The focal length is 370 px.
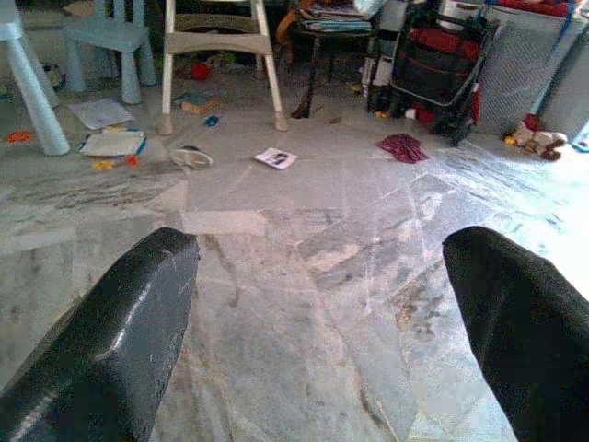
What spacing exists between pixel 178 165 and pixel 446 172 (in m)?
1.092

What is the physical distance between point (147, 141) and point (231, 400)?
1.107 metres

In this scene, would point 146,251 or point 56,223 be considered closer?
point 146,251

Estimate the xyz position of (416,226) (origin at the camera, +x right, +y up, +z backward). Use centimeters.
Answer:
(41.0, -2.7, -129.0)

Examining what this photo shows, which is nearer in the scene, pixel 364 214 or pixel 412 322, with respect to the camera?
pixel 412 322

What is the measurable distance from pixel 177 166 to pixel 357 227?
710 millimetres

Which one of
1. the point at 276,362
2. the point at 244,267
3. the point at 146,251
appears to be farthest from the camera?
the point at 244,267

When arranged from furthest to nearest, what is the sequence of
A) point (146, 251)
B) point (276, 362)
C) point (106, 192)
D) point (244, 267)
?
point (106, 192), point (244, 267), point (276, 362), point (146, 251)

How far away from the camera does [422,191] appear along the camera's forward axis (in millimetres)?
1459

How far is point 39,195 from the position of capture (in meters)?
1.214

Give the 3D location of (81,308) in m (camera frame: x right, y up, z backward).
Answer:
(-0.037, -0.015, -0.064)

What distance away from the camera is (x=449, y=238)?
0.335 feet

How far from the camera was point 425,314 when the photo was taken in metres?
1.009

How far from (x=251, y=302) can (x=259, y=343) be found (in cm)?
12.1

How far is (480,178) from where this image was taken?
1.579 meters

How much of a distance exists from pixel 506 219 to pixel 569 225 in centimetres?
24.0

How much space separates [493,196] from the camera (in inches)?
58.47

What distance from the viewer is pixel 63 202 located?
3.945 ft

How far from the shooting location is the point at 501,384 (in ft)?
0.251

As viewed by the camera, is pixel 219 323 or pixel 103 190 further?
pixel 103 190

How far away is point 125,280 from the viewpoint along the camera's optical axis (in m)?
0.068

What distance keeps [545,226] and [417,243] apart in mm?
538

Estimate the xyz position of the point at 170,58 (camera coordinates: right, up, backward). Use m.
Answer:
(-0.518, 0.656, -1.538)
